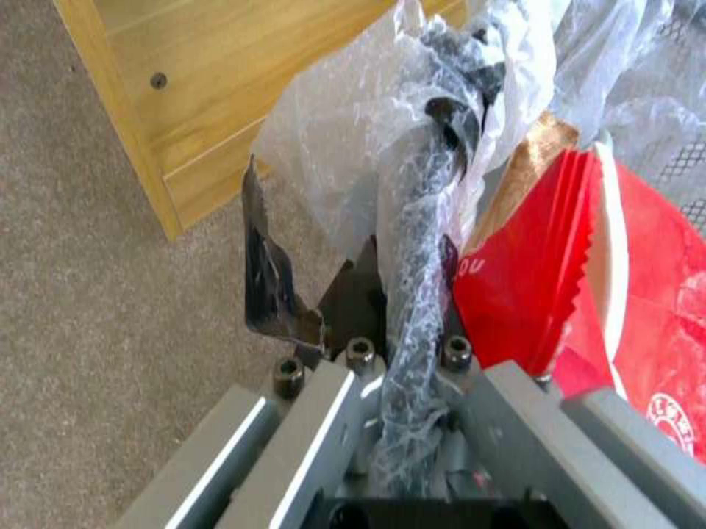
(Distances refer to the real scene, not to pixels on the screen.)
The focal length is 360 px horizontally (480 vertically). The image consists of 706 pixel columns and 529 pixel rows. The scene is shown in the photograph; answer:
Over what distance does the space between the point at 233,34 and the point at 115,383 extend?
28.7cm

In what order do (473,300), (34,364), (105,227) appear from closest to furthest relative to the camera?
(473,300) < (34,364) < (105,227)

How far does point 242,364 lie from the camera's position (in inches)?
14.31

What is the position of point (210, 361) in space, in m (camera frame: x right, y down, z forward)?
(-0.140, 0.072, 0.356)

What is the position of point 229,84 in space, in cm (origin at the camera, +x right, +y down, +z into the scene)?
(-12.8, -14.3, 37.4)

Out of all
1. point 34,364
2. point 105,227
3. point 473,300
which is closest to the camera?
point 473,300

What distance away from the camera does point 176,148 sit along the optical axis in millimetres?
318

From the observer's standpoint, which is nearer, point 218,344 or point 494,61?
point 494,61

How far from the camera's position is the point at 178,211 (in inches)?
13.70

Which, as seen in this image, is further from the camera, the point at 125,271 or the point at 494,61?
the point at 125,271

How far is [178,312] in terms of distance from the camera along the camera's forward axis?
35.9 centimetres

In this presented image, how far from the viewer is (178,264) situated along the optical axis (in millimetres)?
370

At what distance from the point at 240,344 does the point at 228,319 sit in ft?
0.076

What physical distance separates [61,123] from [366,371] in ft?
1.428

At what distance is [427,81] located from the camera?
119 millimetres

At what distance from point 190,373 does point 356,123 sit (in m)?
0.299

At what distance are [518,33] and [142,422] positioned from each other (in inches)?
14.41

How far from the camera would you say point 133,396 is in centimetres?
33.1

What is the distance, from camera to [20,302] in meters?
0.325

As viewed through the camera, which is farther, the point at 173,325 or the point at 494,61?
the point at 173,325

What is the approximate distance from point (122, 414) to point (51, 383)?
64 millimetres

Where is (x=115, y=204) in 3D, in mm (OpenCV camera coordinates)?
(-244, -47, 368)

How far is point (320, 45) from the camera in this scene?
43.7 cm
